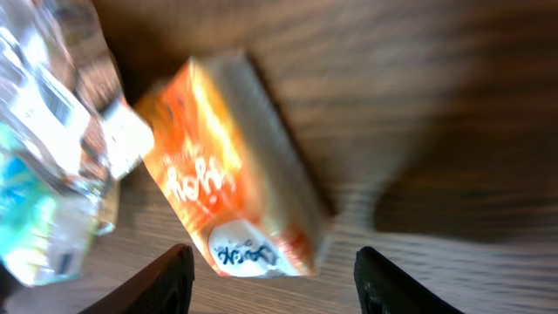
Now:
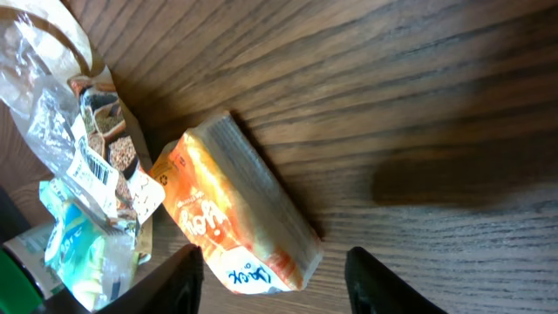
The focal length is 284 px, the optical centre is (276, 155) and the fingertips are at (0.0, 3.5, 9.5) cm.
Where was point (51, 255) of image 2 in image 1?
out of view
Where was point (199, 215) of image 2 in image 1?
[191, 175]
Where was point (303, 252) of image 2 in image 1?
[315, 233]
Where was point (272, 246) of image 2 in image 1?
[286, 221]
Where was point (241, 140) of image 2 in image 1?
[256, 89]
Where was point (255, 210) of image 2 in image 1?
[270, 174]
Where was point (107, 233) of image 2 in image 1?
[60, 193]
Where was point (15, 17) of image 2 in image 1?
out of view
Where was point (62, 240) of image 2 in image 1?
[2, 198]
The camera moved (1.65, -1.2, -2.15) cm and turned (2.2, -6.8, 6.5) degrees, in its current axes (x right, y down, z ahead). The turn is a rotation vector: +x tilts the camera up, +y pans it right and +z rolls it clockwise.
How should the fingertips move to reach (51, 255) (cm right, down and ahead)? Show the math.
Same point in image 1: out of view, so can't triangulate
Depth ~ 19.4 cm
Right of the camera ~ -15.6 cm
Down from the camera ~ 6.9 cm
Offset = (right, down, depth) - fingertips = (-15.6, 6.9, 19.4) - (0.0, 3.5, 9.5) = (-15.6, 3.4, 9.9) cm
Between the fingers? no
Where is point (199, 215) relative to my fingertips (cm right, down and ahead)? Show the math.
Same point in image 1: (191, 175)
Lens distortion: small
With the camera's turn undone = (191, 175) rotated by (-2.2, 6.8, -6.5) degrees = (230, 193)
Parallax in x = 230 - 199 = 31 px
Pixels from centre = 230 - 276 = -46 px
Depth = (focal length * move right - pixels from centre * move ahead) / parallax = (284 * 1.65 - (-46) * (-2.15)) / 31 = (468.6 - 98.9) / 31 = 369.7 / 31 = 11.9 cm
Right of the camera = (x - centre x) * depth / focal length = (199 - 276) * 11.9 / 284 = -3.2 cm
Down from the camera = (y - centre y) * depth / focal length = (215 - 155) * 11.9 / 284 = 2.5 cm
Offset = (right, down, depth) - fingertips = (-3.2, 2.5, 11.9) - (0.0, 3.5, 9.5) = (-3.2, -1.0, 2.4) cm
Between the fingers? no
